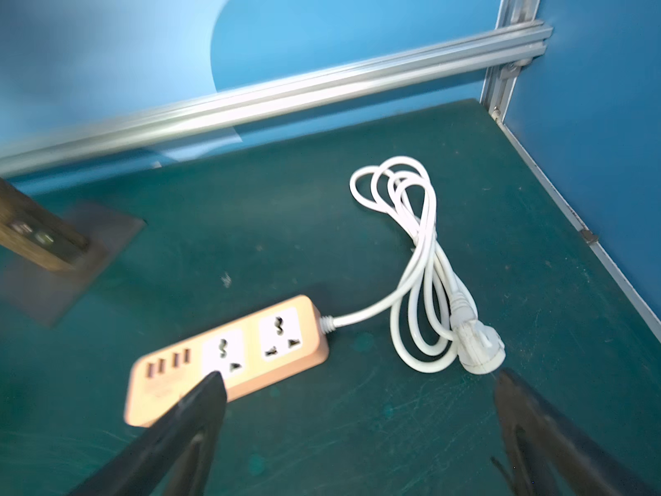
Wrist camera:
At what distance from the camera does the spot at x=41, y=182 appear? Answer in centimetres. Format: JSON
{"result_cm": 48.4}
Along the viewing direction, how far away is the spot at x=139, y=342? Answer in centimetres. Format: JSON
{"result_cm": 30.8}
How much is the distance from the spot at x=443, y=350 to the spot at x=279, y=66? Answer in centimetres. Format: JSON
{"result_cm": 37.8}
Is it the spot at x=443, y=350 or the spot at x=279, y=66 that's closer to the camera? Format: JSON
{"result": "spot at x=443, y=350"}
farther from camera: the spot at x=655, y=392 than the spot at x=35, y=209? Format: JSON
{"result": false}
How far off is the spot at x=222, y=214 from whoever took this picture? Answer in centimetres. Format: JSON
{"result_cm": 38.7}
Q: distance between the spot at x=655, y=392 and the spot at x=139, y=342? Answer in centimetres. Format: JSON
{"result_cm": 45.4}
